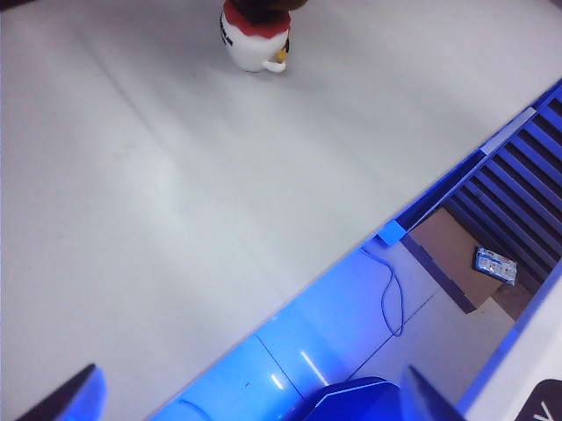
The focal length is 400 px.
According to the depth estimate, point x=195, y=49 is 13 in from the camera.
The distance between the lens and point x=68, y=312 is 9 in.
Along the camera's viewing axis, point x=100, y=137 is 11 in out.
